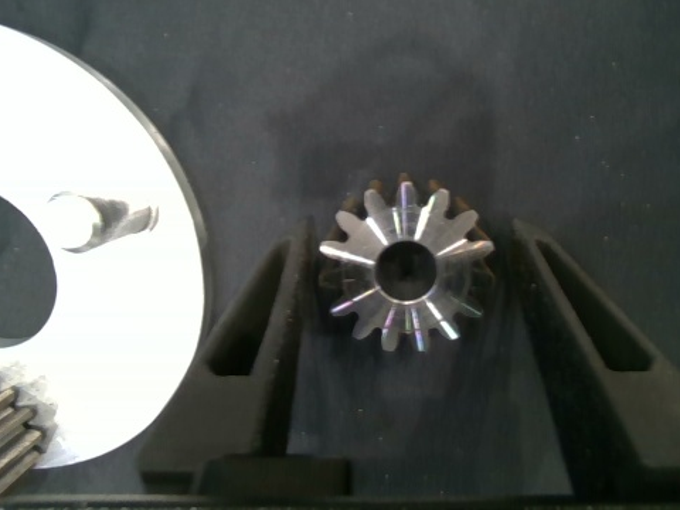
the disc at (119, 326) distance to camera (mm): 140
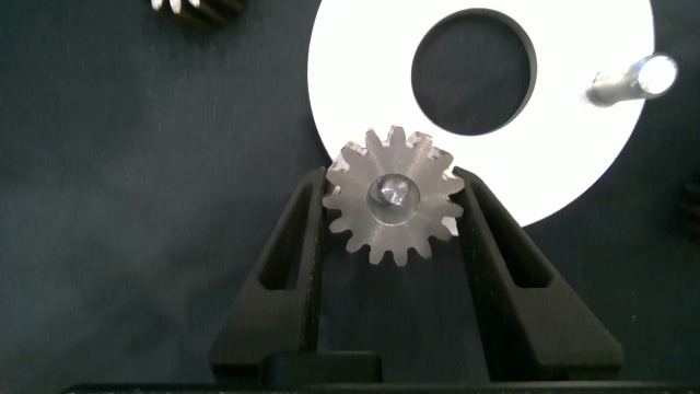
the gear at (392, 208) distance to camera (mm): 108
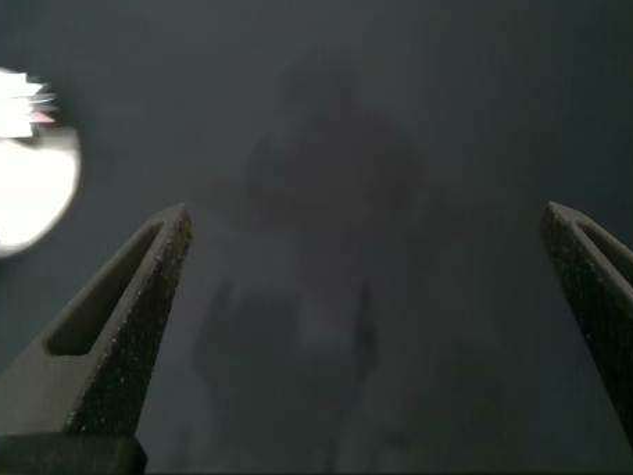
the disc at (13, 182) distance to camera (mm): 308
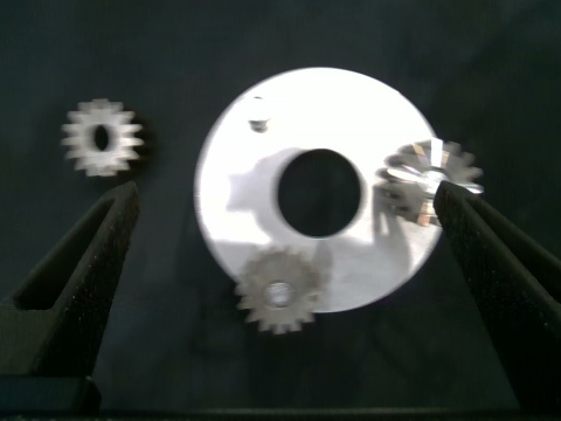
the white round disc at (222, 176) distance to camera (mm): 212
